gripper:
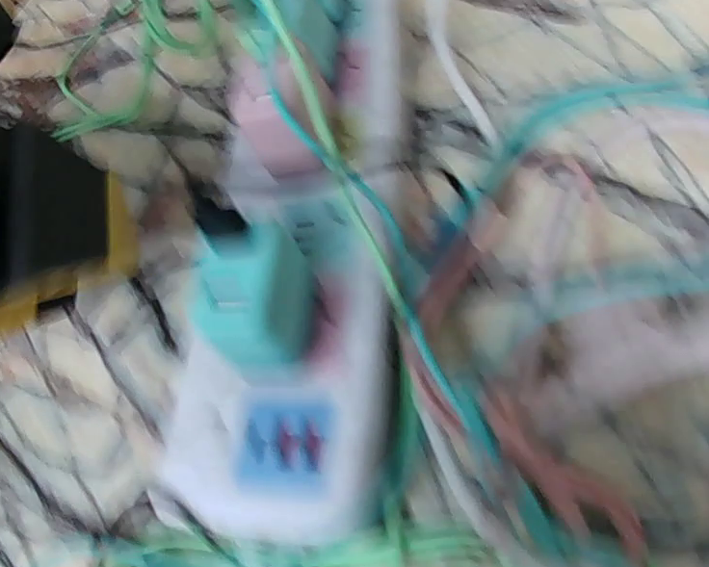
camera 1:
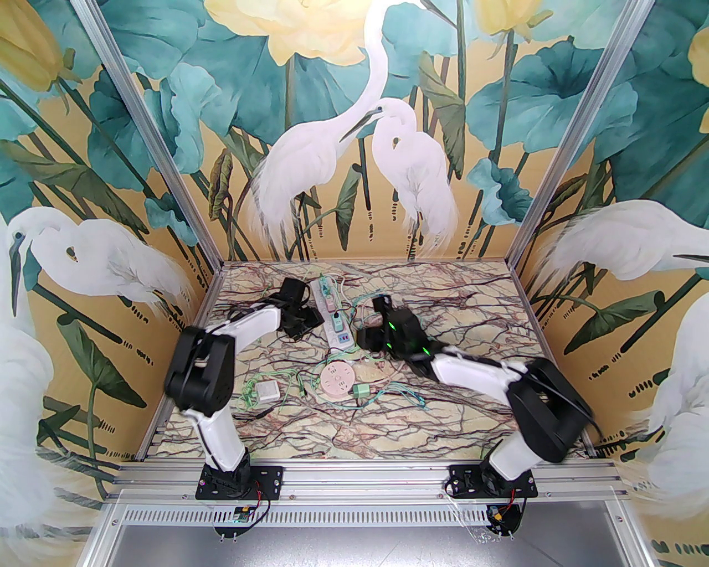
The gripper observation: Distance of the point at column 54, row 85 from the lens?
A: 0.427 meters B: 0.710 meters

A

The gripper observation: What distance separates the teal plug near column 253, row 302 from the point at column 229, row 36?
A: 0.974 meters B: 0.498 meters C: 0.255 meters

C

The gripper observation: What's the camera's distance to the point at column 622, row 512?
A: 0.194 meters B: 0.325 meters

A

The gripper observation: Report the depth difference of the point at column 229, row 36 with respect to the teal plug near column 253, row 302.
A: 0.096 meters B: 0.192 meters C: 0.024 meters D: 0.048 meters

B

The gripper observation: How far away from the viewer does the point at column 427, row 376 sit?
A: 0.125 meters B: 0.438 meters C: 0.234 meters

C

